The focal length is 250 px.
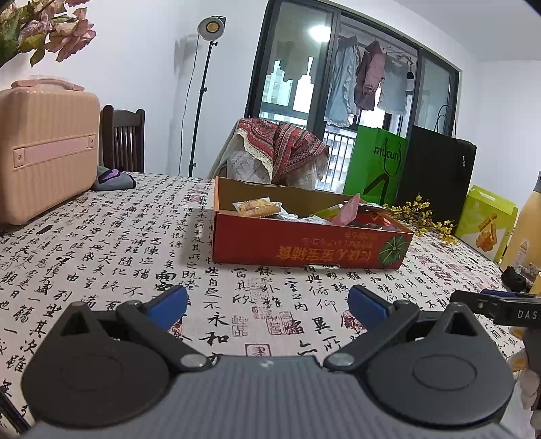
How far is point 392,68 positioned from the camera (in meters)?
2.54

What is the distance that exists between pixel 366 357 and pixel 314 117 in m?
2.31

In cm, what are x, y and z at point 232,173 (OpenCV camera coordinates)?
(-18.6, -26.6, 127.2)

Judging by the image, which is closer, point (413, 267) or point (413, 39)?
point (413, 267)

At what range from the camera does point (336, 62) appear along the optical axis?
238.9 cm

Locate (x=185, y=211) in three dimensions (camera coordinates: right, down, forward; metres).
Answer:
(-0.169, -0.029, 0.496)

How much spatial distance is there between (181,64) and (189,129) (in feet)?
1.76

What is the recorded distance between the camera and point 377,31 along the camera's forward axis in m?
1.93

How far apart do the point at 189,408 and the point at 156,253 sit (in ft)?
1.03

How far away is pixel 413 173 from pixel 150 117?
1393 millimetres

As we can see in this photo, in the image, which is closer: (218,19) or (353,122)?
(218,19)

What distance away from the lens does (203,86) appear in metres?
1.59

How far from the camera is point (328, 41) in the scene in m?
1.82

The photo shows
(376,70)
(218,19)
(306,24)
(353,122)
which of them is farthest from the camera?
(353,122)

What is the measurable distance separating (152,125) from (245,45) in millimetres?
1034

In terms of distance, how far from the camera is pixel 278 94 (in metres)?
2.13

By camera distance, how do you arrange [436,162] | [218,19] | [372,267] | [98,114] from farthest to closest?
1. [218,19]
2. [436,162]
3. [98,114]
4. [372,267]

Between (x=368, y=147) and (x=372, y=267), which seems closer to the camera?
(x=372, y=267)

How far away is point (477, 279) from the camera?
0.41 metres

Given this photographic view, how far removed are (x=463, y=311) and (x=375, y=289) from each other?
10.89 inches

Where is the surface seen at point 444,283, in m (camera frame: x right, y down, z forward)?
(0.328, 0.108, 0.380)

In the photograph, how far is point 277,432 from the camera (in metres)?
0.04

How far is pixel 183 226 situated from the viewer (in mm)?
428
